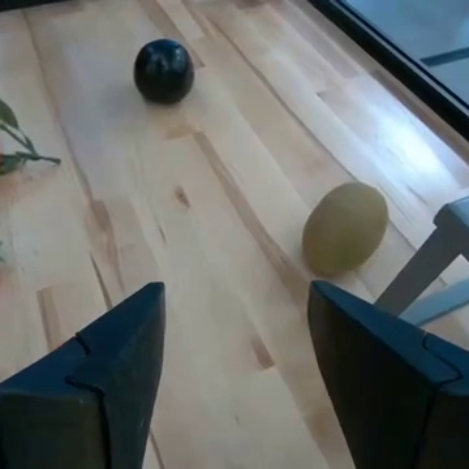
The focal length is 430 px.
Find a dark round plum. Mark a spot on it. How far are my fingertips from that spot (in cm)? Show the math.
Where the fingertips would meet: at (247, 304), depth ≈ 10.9 cm
Dark round plum: at (163, 67), depth ≈ 39.3 cm
Forward = object depth - fingertip depth = 39.3 - 10.9 = 28.4 cm
Right of the fingertips ≈ -5.0 cm
Down from the fingertips ≈ -17.0 cm
Straight-line distance = sqrt(forward^2 + right^2 + down^2) = sqrt(28.4^2 + (-5.0)^2 + (-17.0)^2) = 33.5 cm
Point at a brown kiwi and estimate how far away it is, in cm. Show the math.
Position in the image: (345, 226)
Edges: (312, 268), (377, 190)
Apparent size = sqrt((377 - 312)^2 + (268 - 190)^2) = 102 px
Real size ≈ 7.1 cm
Distance from the camera = focal length * real size / apparent size = 430 * 7.1 / 102 = 29.9 cm
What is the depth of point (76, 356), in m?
0.067
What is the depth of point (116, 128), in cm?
40.0
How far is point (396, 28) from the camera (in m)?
2.146
